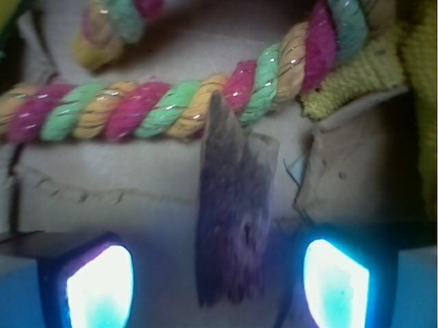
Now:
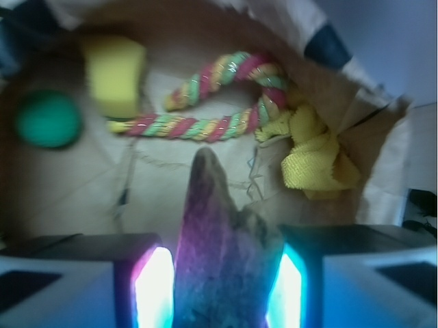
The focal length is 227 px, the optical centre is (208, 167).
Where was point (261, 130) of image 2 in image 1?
[318, 87]
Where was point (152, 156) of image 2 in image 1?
[64, 178]
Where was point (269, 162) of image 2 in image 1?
[340, 165]
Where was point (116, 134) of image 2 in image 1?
out of view
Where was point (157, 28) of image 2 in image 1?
out of view
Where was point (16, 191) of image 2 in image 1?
out of view
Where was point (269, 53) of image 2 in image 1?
out of view
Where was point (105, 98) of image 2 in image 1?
out of view
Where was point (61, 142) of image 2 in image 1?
out of view
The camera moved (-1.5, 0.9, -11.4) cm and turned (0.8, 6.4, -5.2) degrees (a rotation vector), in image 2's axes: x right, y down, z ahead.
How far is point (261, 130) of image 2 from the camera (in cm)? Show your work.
In image 1: (318, 87)
Lens distortion: small
Without the rotation = (318, 87) rotated by (-0.8, -6.4, 5.2) degrees = (294, 103)
Disparity in x = 294 − 261 = 33 px
Pixels from centre = 294 − 208 = 86 px
Depth = (focal length × move right − pixels from centre × move ahead) ÷ disparity = (227 × (-1.5) − 86 × (-11.4)) ÷ 33 = (-340.5 − (-980.4)) ÷ 33 = 639.9 ÷ 33 = 19.4 cm
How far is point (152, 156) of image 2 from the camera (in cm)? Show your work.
In image 1: (64, 178)
Lens distortion: small
Without the rotation = (64, 178) rotated by (-0.8, -6.4, 5.2) degrees = (25, 167)
Disparity in x = 25 − 152 = -127 px
Pixels from centre = 25 − 208 = -183 px
Depth = (focal length × move right − pixels from centre × move ahead) ÷ disparity = (227 × (-1.5) − (-183) × (-11.4)) ÷ (-127) = (-340.5 − 2086.2) ÷ (-127) = -2426.7 ÷ (-127) = 19.1 cm
